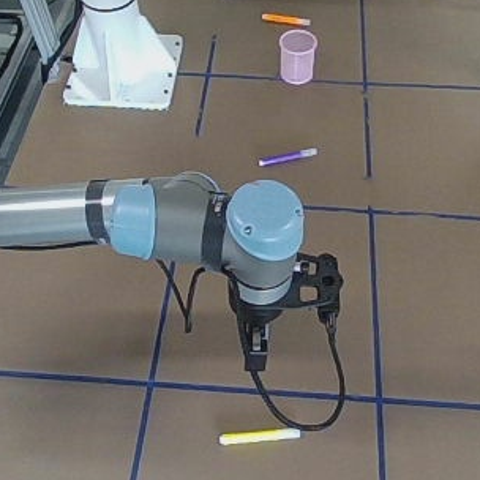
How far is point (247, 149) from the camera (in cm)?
134.3
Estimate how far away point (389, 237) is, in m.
1.198
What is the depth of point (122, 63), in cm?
138.9
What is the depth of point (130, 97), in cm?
141.7
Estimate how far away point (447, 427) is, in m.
0.981
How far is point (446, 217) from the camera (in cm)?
123.1
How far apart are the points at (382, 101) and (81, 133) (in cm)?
73.0
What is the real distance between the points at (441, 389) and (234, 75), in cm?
90.0
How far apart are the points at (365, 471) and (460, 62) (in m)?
1.057
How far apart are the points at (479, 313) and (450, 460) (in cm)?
28.3
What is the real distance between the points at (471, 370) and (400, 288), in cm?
19.7
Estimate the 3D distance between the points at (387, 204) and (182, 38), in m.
0.725
